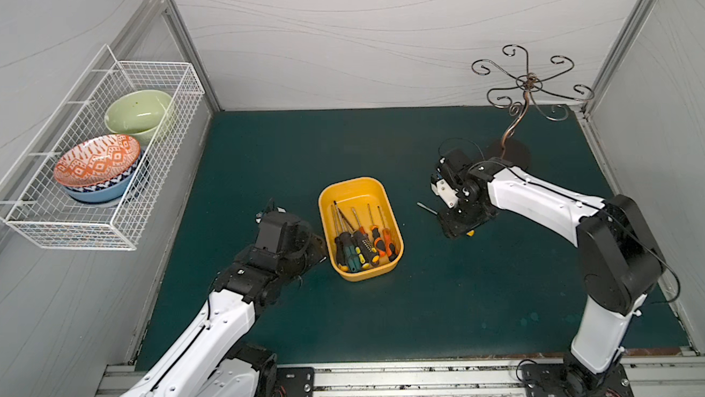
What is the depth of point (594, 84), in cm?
119.4
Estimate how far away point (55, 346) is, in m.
0.66
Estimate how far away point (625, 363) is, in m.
0.79
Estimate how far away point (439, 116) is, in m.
1.23
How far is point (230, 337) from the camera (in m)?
0.53
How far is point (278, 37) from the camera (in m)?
1.06
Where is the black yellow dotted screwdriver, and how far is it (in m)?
(366, 247), 0.890 m
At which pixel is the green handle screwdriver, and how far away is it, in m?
(347, 243), 0.909 m
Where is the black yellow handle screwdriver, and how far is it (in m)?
(341, 239), 0.920 m
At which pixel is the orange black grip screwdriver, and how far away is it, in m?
(390, 249), 0.906 m
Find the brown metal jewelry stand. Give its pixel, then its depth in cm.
(511, 100), 78.8 cm
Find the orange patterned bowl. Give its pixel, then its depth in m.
(99, 160), 0.651 m
